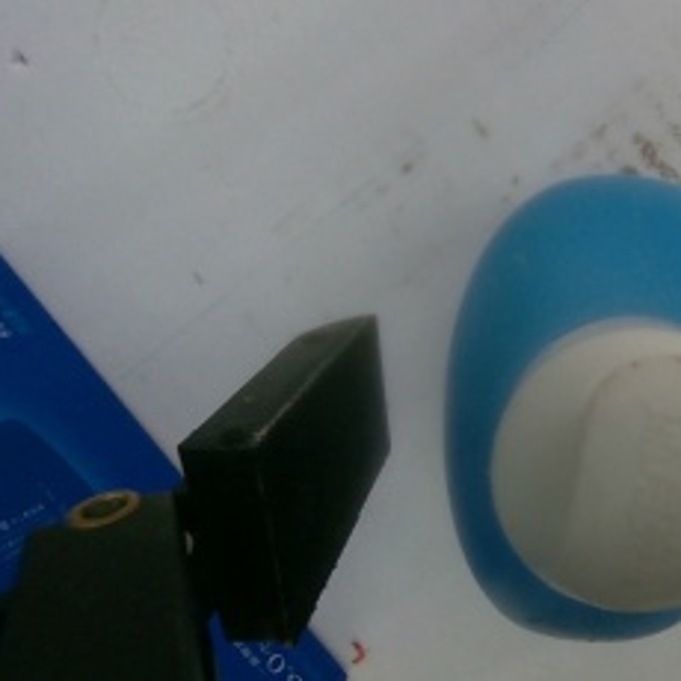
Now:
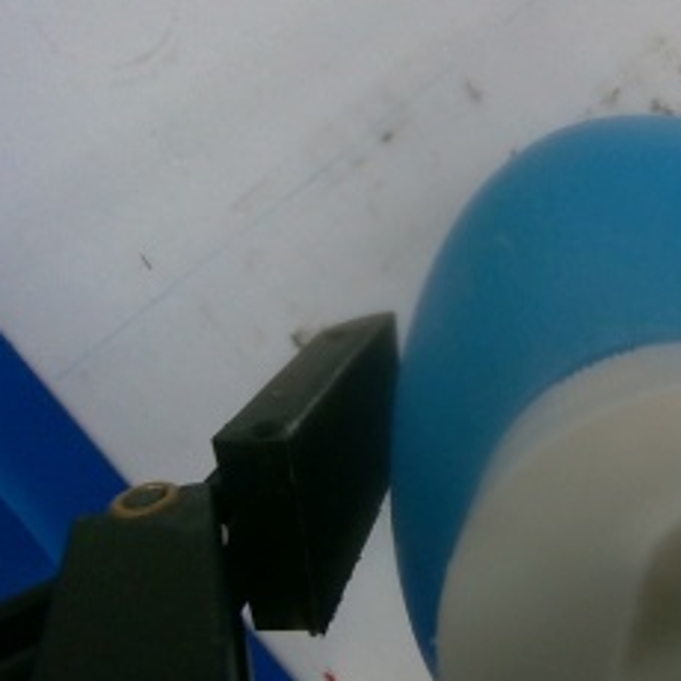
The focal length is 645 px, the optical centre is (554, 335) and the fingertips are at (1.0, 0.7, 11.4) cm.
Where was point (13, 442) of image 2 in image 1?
[88, 434]
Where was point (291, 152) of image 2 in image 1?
[324, 182]
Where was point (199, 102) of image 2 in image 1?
[246, 140]
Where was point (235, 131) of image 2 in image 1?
[276, 165]
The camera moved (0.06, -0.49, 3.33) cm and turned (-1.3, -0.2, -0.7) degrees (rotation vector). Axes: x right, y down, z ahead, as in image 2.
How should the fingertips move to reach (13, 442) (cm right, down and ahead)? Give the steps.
Same point in image 1: (88, 434)
Lens distortion: small
Corrected for the turn = (88, 434) rotated by (1.3, 0.2, 0.7) degrees = (92, 413)
Shift in x = 92 - 13 = 79 px
Pixels from centre = 92 - 554 = -462 px
Depth = (focal length * move right - pixels from centre * move ahead) / shift = (645 * 0.06 - (-462) * 3.33) / 79 = (38.7 - (-1538.46)) / 79 = 1577.16 / 79 = 20.0 cm
Right of the camera: about -17.0 cm
Down from the camera: about 3.4 cm
From the fingertips = (right, down, depth) - fingertips = (-17.0, 3.4, 20.0) - (1.0, 0.7, 11.4) = (-18.0, 2.7, 8.6) cm
Between the fingers? no
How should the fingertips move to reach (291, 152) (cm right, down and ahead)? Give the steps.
Same point in image 1: (324, 182)
Lens distortion: small
Corrected for the turn = (324, 182) rotated by (1.3, 0.2, 0.7) degrees = (327, 164)
Shift in x = 327 - 291 = 36 px
Pixels from centre = 327 - 554 = -227 px
Depth = (focal length * move right - pixels from centre * move ahead) / shift = (645 * 0.06 - (-227) * 3.33) / 36 = (38.7 - (-755.91)) / 36 = 794.61 / 36 = 22.1 cm
Right of the camera = (x - centre x) * depth / focal length = (291 - 554) * 22.1 / 645 = -9.0 cm
Down from the camera = (y - centre y) * depth / focal length = (152 - 335) * 22.1 / 645 = -6.3 cm
From the fingertips = (right, down, depth) - fingertips = (-9.0, -6.3, 22.1) - (1.0, 0.7, 11.4) = (-10.0, -7.0, 10.7) cm
Between the fingers? no
